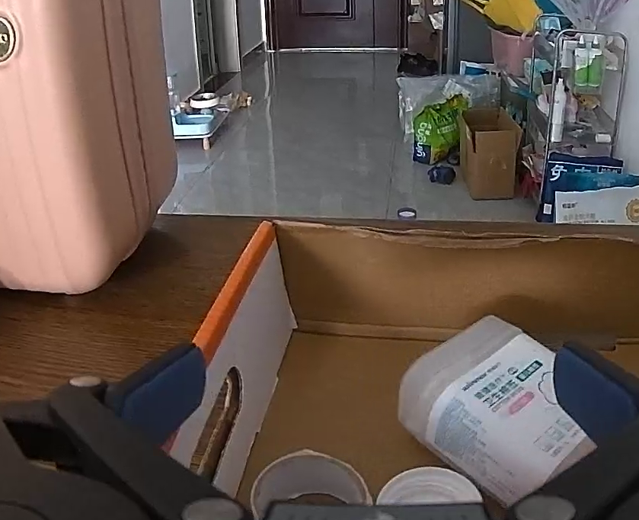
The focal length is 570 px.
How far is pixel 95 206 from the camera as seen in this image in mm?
316

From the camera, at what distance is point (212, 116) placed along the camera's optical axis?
2.803m

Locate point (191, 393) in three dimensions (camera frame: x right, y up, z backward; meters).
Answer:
(-0.031, -0.032, -0.131)

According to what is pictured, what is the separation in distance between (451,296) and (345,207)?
190.0 cm

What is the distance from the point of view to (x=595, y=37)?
1.582 metres

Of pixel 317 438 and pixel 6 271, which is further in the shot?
pixel 6 271

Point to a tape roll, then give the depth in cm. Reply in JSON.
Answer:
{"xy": [307, 480], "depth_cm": 21.6}

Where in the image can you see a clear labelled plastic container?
(492, 406)

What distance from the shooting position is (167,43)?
2835 mm

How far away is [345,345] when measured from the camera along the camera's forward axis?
313 millimetres

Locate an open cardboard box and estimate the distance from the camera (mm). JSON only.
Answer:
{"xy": [552, 268], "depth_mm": 277}

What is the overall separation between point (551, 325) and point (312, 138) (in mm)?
2599

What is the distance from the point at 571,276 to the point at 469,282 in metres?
0.055

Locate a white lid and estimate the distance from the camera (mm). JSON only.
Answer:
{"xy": [431, 490], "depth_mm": 211}

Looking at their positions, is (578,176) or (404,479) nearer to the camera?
(404,479)

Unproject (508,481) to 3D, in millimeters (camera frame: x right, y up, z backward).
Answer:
(68, -85, -195)

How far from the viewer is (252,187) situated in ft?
7.769

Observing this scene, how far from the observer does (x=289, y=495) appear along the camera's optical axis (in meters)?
0.216

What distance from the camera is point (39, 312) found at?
0.350 metres

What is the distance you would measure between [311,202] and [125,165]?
75.01 inches

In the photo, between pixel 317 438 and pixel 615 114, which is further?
pixel 615 114
